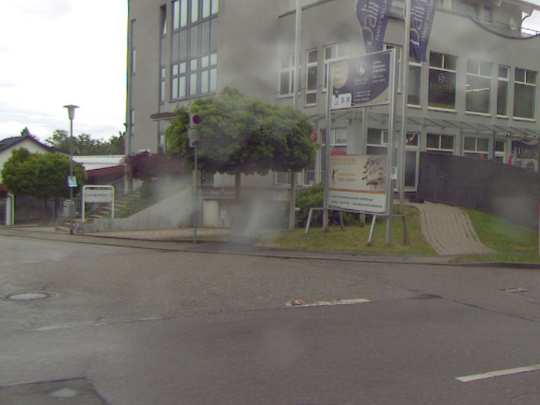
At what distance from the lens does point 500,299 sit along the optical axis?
8533 millimetres

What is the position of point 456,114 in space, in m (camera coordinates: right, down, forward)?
(8.88, -4.03, 29.81)

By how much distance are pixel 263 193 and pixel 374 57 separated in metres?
13.2

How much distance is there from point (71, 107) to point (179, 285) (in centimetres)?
1873

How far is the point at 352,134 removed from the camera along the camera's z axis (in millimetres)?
26439

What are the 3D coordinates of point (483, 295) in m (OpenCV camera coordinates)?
(3.01, 1.27, 8.87)

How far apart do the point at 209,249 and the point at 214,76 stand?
17.1m

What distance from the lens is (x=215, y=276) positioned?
992 cm

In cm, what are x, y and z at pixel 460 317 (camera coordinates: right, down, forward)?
(225, 131, 743)

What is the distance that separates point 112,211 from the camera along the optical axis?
27468 mm

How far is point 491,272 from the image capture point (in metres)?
11.0

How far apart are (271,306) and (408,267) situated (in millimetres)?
4264

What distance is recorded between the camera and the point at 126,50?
4031 cm

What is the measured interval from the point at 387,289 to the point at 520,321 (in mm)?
2432

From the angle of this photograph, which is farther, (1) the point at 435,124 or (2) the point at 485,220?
(1) the point at 435,124

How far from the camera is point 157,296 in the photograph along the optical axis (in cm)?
825

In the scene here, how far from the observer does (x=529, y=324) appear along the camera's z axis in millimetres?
7069

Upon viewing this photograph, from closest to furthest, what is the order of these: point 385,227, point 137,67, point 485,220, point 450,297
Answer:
point 450,297 → point 385,227 → point 485,220 → point 137,67

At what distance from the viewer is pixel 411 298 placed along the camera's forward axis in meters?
8.61

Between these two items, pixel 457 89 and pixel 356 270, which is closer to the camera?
pixel 356 270

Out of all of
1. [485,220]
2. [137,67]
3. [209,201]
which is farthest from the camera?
[137,67]

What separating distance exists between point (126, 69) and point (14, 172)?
30.4ft

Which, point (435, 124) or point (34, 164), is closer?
point (435, 124)
